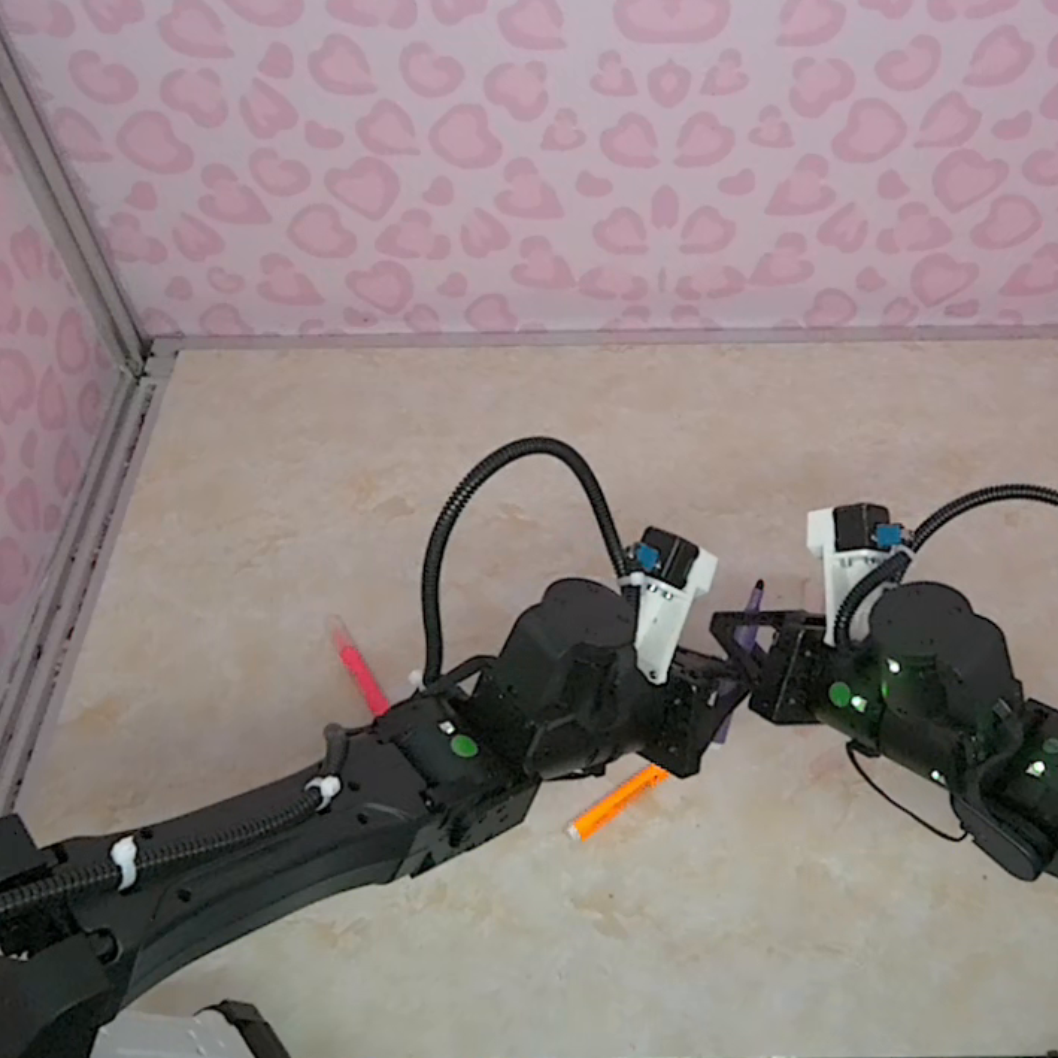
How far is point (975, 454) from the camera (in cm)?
113.0
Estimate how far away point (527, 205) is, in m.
1.137
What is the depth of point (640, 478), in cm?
111.7
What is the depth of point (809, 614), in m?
0.722
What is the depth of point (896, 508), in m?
0.729
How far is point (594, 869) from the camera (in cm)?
87.0
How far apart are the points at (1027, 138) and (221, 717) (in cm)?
91.3
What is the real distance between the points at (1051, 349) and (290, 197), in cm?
82.6
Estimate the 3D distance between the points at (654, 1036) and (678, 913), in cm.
8.6
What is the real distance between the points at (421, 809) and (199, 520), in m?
0.615
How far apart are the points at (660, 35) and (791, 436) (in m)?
0.415
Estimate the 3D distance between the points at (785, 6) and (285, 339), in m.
0.648
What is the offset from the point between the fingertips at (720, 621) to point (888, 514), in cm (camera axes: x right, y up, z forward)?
10.4, 8.1, -6.4
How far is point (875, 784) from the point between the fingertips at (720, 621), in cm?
15.8
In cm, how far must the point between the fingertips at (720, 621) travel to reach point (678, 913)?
23.8
